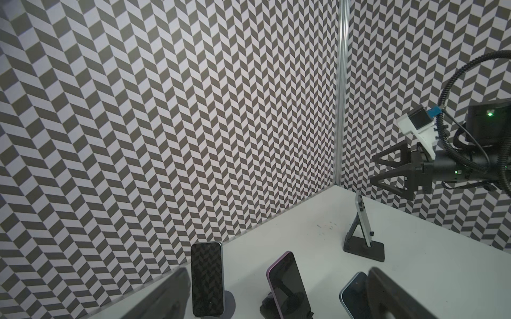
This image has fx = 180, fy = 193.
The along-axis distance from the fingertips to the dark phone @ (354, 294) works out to 126 millimeters.
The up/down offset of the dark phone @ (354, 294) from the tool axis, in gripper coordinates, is 222 millimeters down.
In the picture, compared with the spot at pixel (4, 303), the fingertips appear higher.
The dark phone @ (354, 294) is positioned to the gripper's right.
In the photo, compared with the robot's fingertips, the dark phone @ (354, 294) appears lower.
